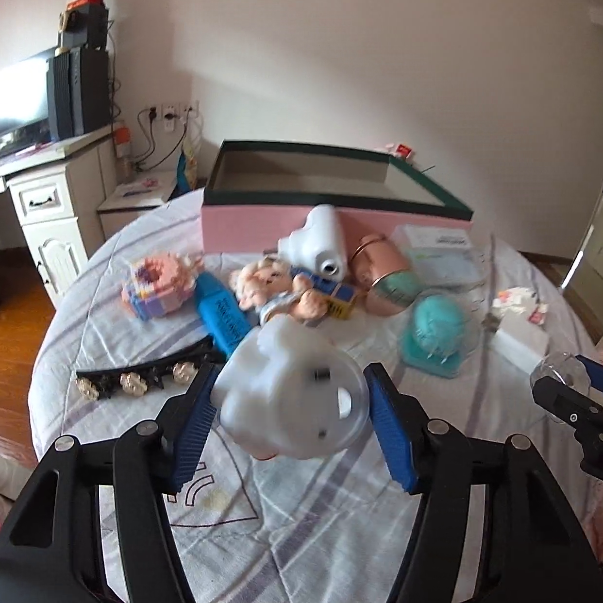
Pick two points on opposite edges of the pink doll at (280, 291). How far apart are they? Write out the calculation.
Actual size ≈ 4.8 cm
Endpoints: (242, 309), (310, 279)
Apparent size = √((310 − 242)² + (309 − 279)²) = 74 px
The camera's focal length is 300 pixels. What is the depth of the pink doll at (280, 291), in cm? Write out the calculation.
Distance = focal length × actual size ÷ apparent size = 300 × 4.8 ÷ 74 = 19.5 cm
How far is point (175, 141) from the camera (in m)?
1.176
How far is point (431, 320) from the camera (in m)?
0.187
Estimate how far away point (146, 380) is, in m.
0.151
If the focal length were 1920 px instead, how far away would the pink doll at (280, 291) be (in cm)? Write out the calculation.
Distance = focal length × actual size ÷ apparent size = 1920 × 4.8 ÷ 74 = 124.5 cm
